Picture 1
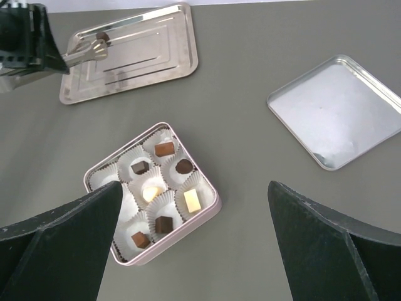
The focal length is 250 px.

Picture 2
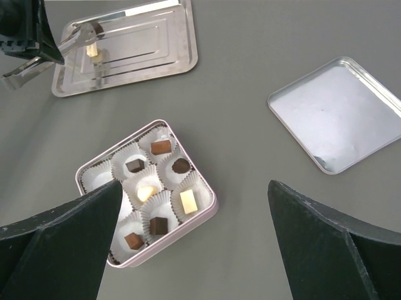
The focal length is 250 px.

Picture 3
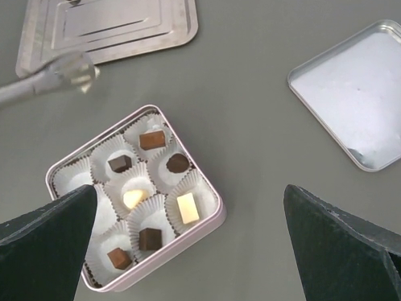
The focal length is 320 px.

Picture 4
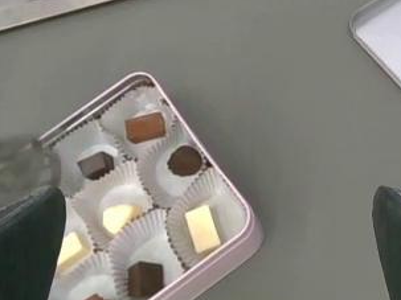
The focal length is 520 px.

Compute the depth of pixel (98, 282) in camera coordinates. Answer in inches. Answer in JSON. {"estimate_in": 17}
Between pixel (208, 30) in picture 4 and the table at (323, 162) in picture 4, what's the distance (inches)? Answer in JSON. {"estimate_in": 7}
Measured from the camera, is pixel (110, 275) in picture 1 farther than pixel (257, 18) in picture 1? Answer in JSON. {"estimate": false}
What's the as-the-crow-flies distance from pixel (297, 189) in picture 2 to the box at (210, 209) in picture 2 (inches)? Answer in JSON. {"estimate_in": 6}
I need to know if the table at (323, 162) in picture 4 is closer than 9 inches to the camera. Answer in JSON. {"estimate": false}
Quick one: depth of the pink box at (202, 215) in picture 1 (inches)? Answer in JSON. {"estimate_in": 15}
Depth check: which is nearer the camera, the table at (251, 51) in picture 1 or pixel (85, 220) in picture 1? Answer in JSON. {"estimate": "pixel (85, 220) in picture 1"}
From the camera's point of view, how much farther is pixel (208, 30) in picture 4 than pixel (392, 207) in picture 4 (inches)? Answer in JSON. {"estimate_in": 16}
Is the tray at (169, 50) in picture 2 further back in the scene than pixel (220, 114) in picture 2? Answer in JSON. {"estimate": true}
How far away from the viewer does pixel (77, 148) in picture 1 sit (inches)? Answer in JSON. {"estimate_in": 21}
